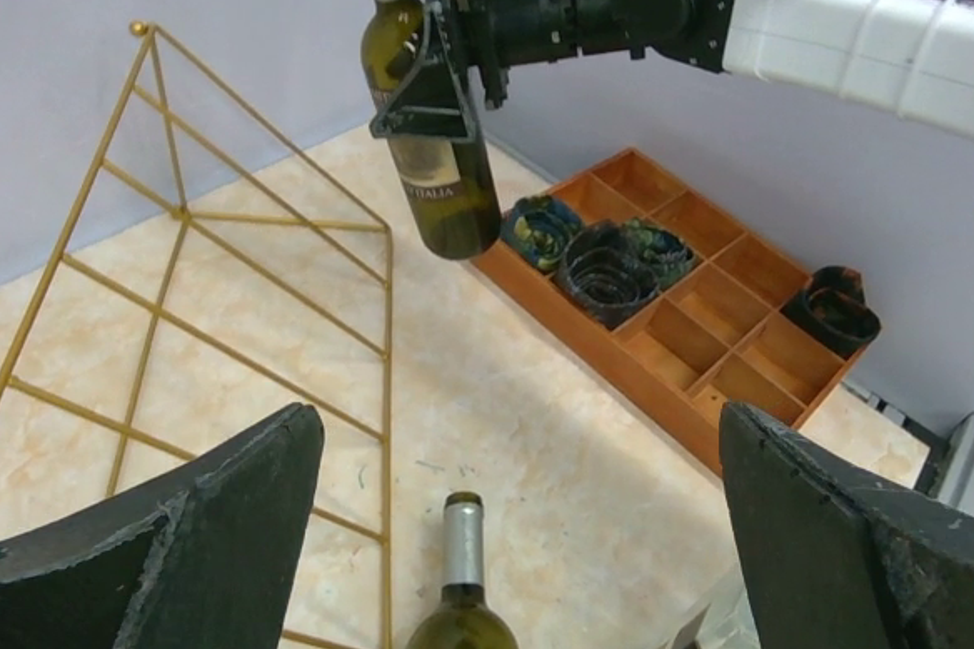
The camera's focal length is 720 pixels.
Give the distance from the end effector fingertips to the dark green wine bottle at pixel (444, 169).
44.9cm, roughly.
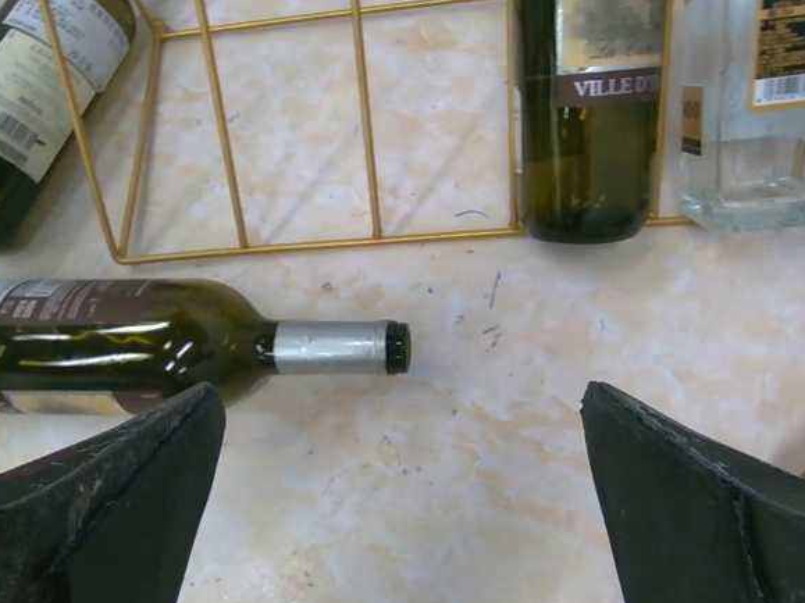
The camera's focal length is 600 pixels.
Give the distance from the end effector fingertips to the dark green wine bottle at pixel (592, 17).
22.1cm, roughly.
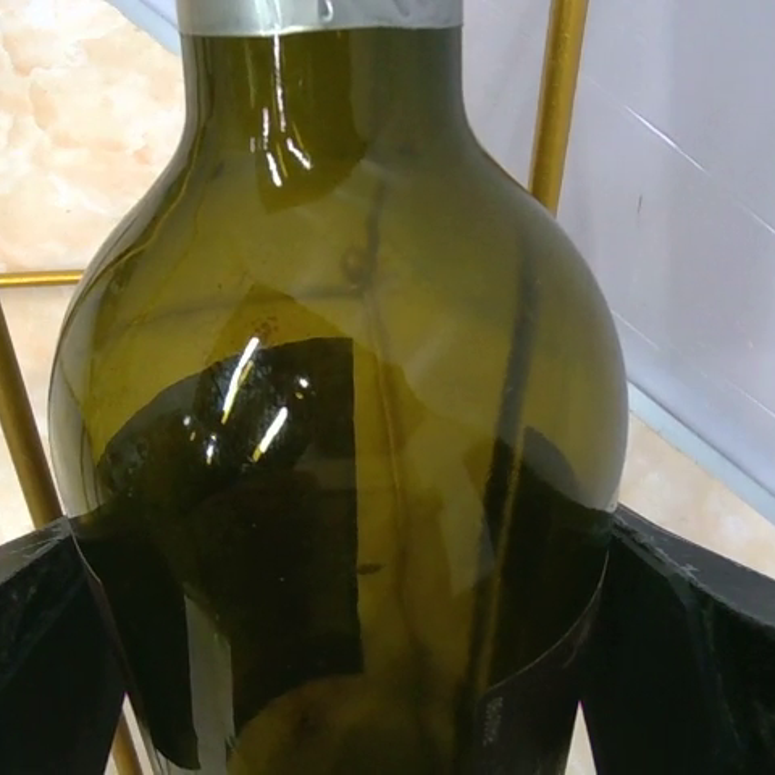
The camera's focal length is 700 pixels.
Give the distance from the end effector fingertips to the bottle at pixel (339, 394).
7.9cm, roughly.
